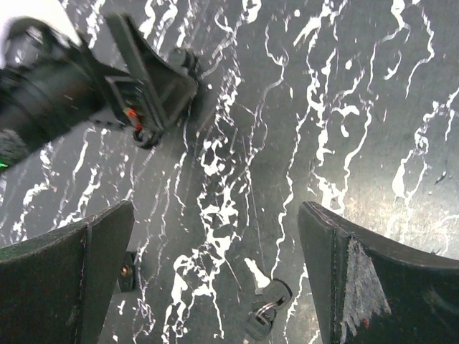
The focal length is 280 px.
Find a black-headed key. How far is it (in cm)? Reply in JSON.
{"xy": [277, 293], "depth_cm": 25.3}
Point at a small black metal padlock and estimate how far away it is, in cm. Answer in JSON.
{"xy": [259, 326], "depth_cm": 25.0}
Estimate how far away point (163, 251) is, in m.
0.32
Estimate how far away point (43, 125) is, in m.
0.21
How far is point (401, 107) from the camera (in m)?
0.24
